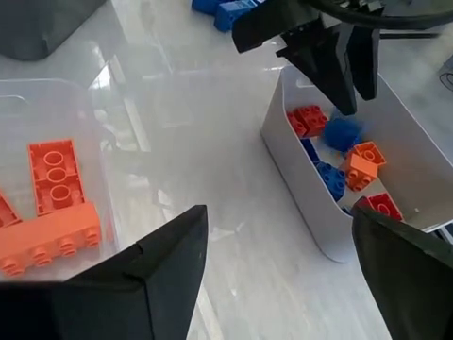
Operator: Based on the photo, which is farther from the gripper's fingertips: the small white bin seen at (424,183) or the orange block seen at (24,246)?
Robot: small white bin
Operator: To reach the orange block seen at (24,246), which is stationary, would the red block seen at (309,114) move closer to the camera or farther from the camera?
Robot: closer
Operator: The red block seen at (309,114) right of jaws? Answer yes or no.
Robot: Yes
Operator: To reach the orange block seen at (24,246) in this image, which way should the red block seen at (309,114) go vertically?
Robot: down
